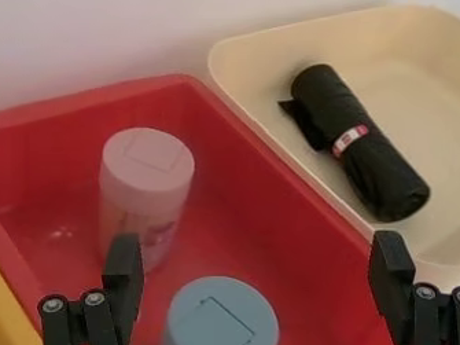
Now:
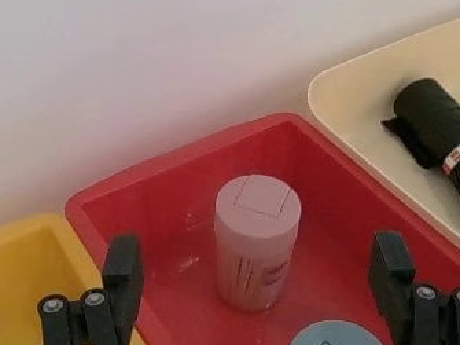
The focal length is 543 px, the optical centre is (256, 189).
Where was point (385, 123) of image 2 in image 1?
[281, 103]
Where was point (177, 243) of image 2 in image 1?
[56, 199]
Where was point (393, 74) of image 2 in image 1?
[292, 56]
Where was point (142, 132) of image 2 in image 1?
[26, 74]
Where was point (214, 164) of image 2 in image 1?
[105, 116]
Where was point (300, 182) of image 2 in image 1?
[194, 142]
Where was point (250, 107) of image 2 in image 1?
[147, 66]
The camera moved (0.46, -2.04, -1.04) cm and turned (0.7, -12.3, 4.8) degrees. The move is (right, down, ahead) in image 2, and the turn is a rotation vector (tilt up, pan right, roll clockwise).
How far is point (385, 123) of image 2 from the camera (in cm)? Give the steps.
Match in image 1: (281, 103)
Lens distortion: small
Corrected for the turn = (281, 103) rotated by (-0.7, 12.3, -4.8) degrees = (393, 100)
Shift in y = 100 - 123 = -23 px
Pixels from centre = 100 - 189 = -89 px
Depth = (focal length * move down - pixels from centre * move ahead) / shift = (543 * (-2.04) - (-89) * (-1.04)) / (-23) = (-1107.72 - 92.56) / (-23) = -1200.28 / (-23) = 52.2 cm
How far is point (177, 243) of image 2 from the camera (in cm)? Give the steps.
Match in image 1: (56, 199)
Lens distortion: small
Corrected for the turn = (56, 199) rotated by (-0.7, 12.3, -4.8) degrees = (182, 216)
Shift in y = 216 - 243 = -27 px
Pixels from centre = 216 - 189 = 27 px
Depth = (focal length * move down - pixels from centre * move ahead) / shift = (543 * (-2.04) - 27 * (-1.04)) / (-27) = (-1107.72 - (-28.08)) / (-27) = -1079.64 / (-27) = 40.0 cm
